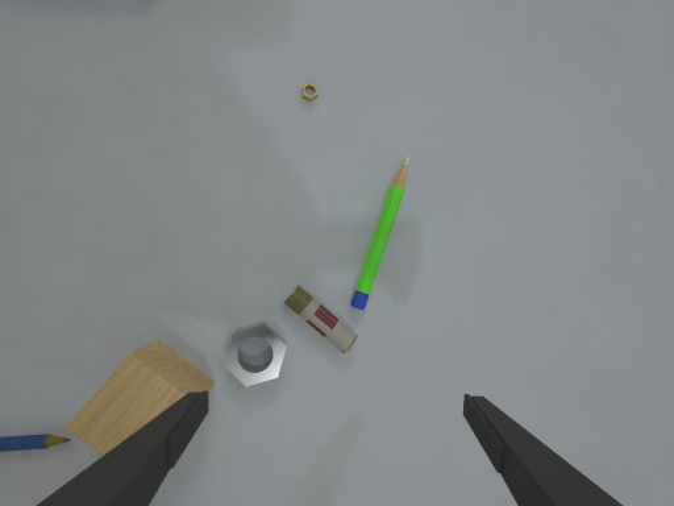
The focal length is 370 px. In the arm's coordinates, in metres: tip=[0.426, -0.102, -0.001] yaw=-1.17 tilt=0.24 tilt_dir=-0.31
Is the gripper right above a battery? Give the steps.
Battery: at (321, 319)
Going straight down, the gripper lands at: (315, 356)
Gap right in the picture ≈ 0.002 m
Gap up in the picture ≈ 0.025 m
Picture right, in the arm's axes = (cos(yaw), sin(yaw)) = (cos(-1.17), sin(-1.17)) = (0.390, -0.921)
Picture up, in the arm's axes = (-sin(yaw), cos(yaw)) = (0.921, 0.390)
Move = gap right × picture right + gap up × picture up = 0.002 × (0.390, -0.921) + 0.025 × (0.921, 0.390) = (0.024, 0.008) m
Goal = tip + move = (0.426, -0.102) + (0.024, 0.008) = (0.450, -0.094) m
Distance to move = √(0.024² + 0.008²) = 0.025 m
Lined up (within 0.02 m)? 0.025 ≥ 0.02, so no
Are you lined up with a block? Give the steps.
Block: at (136, 395)
Going straight down, the gripper lands at: (315, 356)
Gap right in the picture ≈ -0.092 m
Gap up in the picture ≈ -0.007 m
Picture right, in the arm's axes = (cos(yaw), sin(yaw)) = (cos(-1.17), sin(-1.17)) = (0.390, -0.921)
Picture up, in the arm's axes = (-sin(yaw), cos(yaw)) = (0.921, 0.390)
Move = gap right × picture right + gap up × picture up = -0.092 × (0.390, -0.921) + (-0.007) × (0.921, 0.390) = (-0.042, 0.082) m
Goal = tip + move = (0.426, -0.102) + (-0.042, 0.082) = (0.384, -0.020) m
Distance to move = √((-0.042)² + 0.082²) = 0.092 m
Lined up (within 0.02 m)? 0.092 ≥ 0.02, so no
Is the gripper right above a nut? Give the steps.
Nut: at (256, 370)
Going straight down, the gripper lands at: (315, 356)
Gap right in the picture ≈ -0.036 m
Gap up in the picture ≈ -0.004 m
Picture right, in the arm's axes = (cos(yaw), sin(yaw)) = (cos(-1.17), sin(-1.17)) = (0.390, -0.921)
Picture up, in the arm's axes = (-sin(yaw), cos(yaw)) = (0.921, 0.390)
Move = gap right × picture right + gap up × picture up = -0.036 × (0.390, -0.921) + (-0.004) × (0.921, 0.390) = (-0.018, 0.032) m
Goal = tip + move = (0.426, -0.102) + (-0.018, 0.032) = (0.408, -0.070) m
Distance to move = √((-0.018)² + 0.032²) = 0.037 m
Lined up (within 0.02 m)? 0.037 ≥ 0.02, so no
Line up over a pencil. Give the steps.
Pencil: at (379, 240)
Going straight down, the gripper lands at: (315, 356)
Gap right in the picture ≈ 0.040 m
Gap up in the picture ≈ 0.076 m
Picture right, in the arm's axes = (cos(yaw), sin(yaw)) = (cos(-1.17), sin(-1.17)) = (0.390, -0.921)
Picture up, in the arm's axes = (-sin(yaw), cos(yaw)) = (0.921, 0.390)
Move = gap right × picture right + gap up × picture up = 0.040 × (0.390, -0.921) + 0.076 × (0.921, 0.390) = (0.086, -0.007) m
Goal = tip + move = (0.426, -0.102) + (0.086, -0.007) = (0.512, -0.109) m
Distance to move = √(0.086² + (-0.007)²) = 0.086 m
Lined up already (within 0.02 m)? 0.086 ≥ 0.02, so no
